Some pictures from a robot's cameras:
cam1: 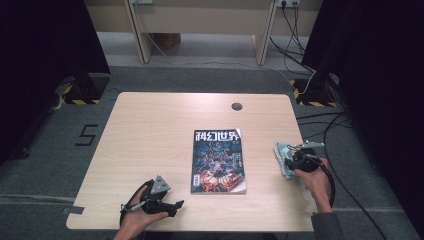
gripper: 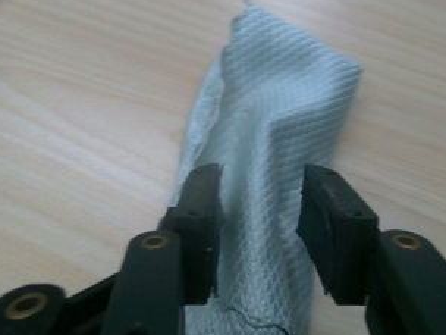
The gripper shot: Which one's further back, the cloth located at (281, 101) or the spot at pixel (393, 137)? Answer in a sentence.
Checking the cloth located at (281, 101) against the spot at pixel (393, 137), the farther from the camera turns out to be the spot at pixel (393, 137).

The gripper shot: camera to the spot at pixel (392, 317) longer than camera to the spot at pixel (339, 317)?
no

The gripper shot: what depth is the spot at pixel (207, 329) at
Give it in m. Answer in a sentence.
From where the picture was taken, the spot at pixel (207, 329) is about 0.089 metres away.

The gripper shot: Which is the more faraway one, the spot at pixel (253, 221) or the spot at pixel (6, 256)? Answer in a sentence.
As for the spot at pixel (253, 221) and the spot at pixel (6, 256), the farther away is the spot at pixel (6, 256).

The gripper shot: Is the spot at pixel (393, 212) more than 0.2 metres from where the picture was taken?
no

